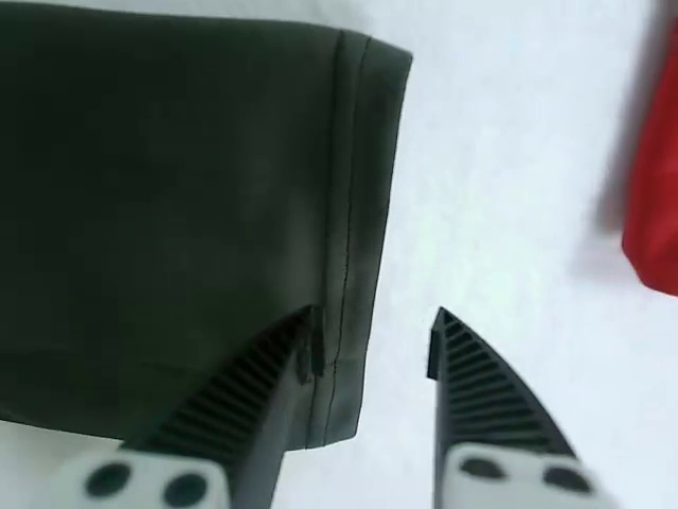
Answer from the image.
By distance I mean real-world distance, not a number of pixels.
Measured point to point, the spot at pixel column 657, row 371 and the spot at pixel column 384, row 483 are 12 cm apart.
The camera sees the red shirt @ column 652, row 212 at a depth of 14 cm.
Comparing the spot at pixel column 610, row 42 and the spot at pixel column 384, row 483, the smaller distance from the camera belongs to the spot at pixel column 610, row 42.
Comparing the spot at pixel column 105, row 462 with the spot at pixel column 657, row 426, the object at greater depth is the spot at pixel column 657, row 426.
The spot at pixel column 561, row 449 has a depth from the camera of 8 cm.
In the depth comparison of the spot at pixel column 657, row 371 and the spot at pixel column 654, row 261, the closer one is the spot at pixel column 654, row 261.
